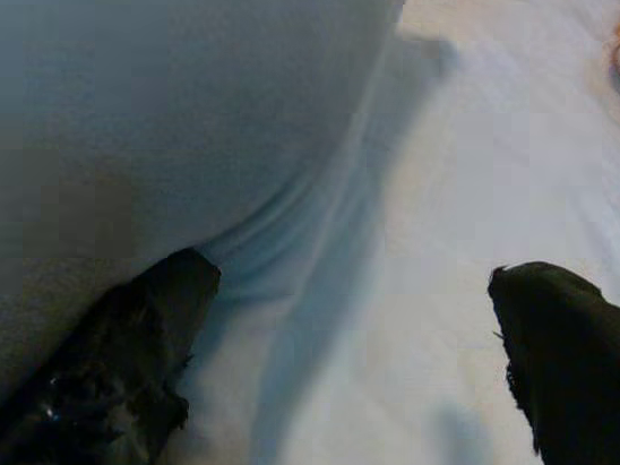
Next: the spot at <278, 428> or the spot at <403, 222>, which is closer to the camera?
A: the spot at <403, 222> B: the spot at <278, 428>
-> B: the spot at <278, 428>
Next: the spot at <128, 26> or the spot at <455, 233>, which is closer to the camera?
A: the spot at <128, 26> B: the spot at <455, 233>
-> A: the spot at <128, 26>
Next: the spot at <392, 129> or the spot at <580, 250>, which is closer to the camera?
A: the spot at <392, 129> B: the spot at <580, 250>
-> B: the spot at <580, 250>
camera to the spot at <597, 139> distance pls
A: 12.3 cm B: 26.8 cm C: 127.3 cm D: 58.4 cm
-> B: 26.8 cm
Tell me how far it is between the spot at <392, 129> and the spot at <455, 233>.
A: 25.8 cm B: 7.5 cm C: 47.7 cm D: 13.9 cm
-> B: 7.5 cm
How far apart, point to point, are the spot at <580, 250> and the spot at <278, 428>?
A: 16.1 cm B: 10.8 cm
-> A: 16.1 cm
